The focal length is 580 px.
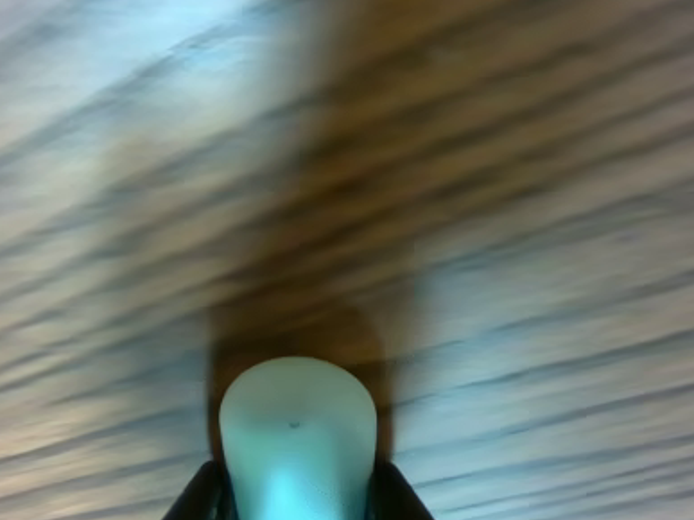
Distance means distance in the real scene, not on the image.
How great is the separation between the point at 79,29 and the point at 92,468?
7.1cm

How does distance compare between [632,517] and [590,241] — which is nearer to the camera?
[590,241]

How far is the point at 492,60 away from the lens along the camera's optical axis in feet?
0.21

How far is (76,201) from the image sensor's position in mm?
70

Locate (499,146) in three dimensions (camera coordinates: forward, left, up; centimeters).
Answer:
(6.9, -1.7, 1.3)

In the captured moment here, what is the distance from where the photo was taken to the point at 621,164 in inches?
2.76

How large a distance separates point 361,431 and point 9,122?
2.37 inches

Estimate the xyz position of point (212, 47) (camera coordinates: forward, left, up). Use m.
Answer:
(0.062, 0.015, 0.023)

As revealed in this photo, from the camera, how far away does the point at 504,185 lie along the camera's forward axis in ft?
0.23

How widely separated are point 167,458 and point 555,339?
0.06 m

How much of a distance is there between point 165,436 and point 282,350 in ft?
0.09

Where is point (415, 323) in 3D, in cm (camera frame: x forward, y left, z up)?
(8.1, -0.9, -0.9)

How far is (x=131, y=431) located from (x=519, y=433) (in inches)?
2.41

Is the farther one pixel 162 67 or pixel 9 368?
pixel 9 368

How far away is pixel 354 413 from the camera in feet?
0.27

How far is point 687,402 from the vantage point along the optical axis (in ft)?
0.29

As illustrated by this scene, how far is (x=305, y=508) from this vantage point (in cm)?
8.1

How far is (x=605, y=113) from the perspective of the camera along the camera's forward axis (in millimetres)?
67

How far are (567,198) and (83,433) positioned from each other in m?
0.08

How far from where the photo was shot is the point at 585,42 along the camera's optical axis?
0.208 ft

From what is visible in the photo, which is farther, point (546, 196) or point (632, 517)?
point (632, 517)
